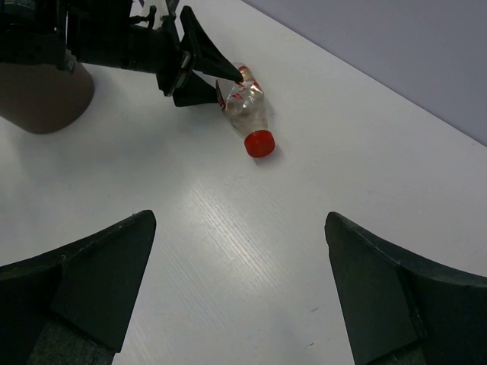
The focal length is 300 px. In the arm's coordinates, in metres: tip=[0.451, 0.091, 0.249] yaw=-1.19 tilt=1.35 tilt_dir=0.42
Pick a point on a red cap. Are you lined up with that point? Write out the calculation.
Red cap: at (259, 142)
Spot straight below the gripper: (276, 284)
Offset right in the picture ~ -0.013 m
Offset up in the picture ~ 0.177 m
Picture right, in the arm's axes = (cos(yaw), sin(yaw)) = (cos(-1.19), sin(-1.19)) = (0.372, -0.928)
Picture up, in the arm's axes = (-sin(yaw), cos(yaw)) = (0.928, 0.372)
Move = offset right * picture right + offset up * picture up = -0.013 * (0.372, -0.928) + 0.177 * (0.928, 0.372) = (0.159, 0.078) m
New position = tip + move = (0.451, 0.091) + (0.159, 0.078) = (0.610, 0.169) m
Distance to move = sqrt(0.159**2 + 0.078**2) = 0.177 m
Lined up (within 0.02 m)? 0.177 >= 0.02, so no
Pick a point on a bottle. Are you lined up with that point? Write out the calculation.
Bottle: at (240, 99)
Spot straight below the gripper: (276, 284)
Offset right in the picture ~ -0.039 m
Offset up in the picture ~ 0.246 m
Picture right, in the arm's axes = (cos(yaw), sin(yaw)) = (cos(-1.19), sin(-1.19)) = (0.372, -0.928)
Picture up, in the arm's axes = (-sin(yaw), cos(yaw)) = (0.928, 0.372)
Move = offset right * picture right + offset up * picture up = -0.039 * (0.372, -0.928) + 0.246 * (0.928, 0.372) = (0.214, 0.128) m
New position = tip + move = (0.451, 0.091) + (0.214, 0.128) = (0.665, 0.219) m
Distance to move = sqrt(0.214**2 + 0.128**2) = 0.249 m
Lined up (within 0.02 m)? 0.249 >= 0.02, so no
